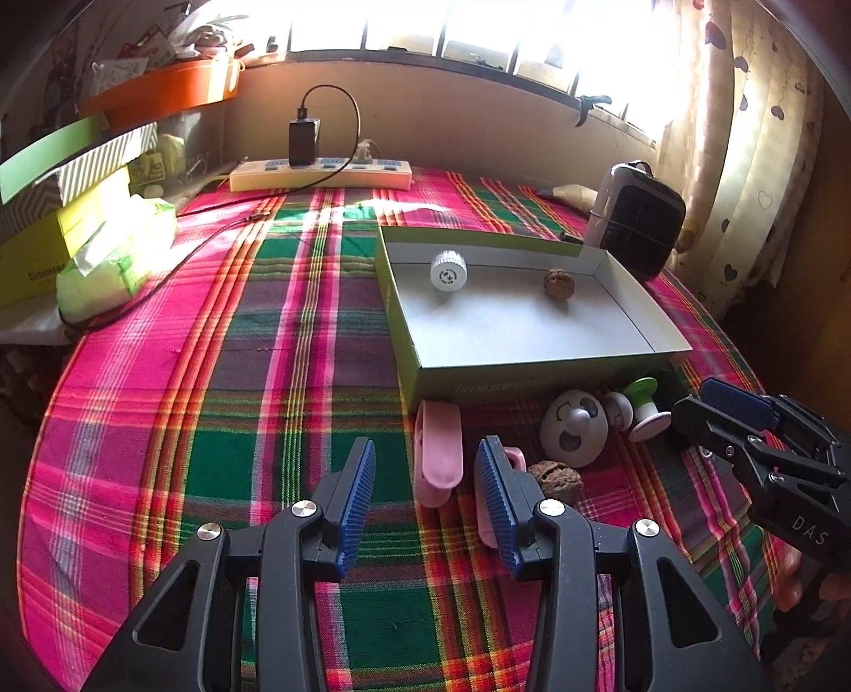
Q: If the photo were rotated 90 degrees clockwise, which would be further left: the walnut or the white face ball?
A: The white face ball
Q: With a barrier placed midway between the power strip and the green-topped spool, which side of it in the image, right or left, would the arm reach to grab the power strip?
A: Left
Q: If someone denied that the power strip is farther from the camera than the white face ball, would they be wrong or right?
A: Wrong
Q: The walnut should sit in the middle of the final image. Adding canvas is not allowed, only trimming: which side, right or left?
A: Left
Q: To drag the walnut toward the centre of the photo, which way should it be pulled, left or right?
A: Left
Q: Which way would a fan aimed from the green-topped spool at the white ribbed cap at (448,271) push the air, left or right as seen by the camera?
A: Left
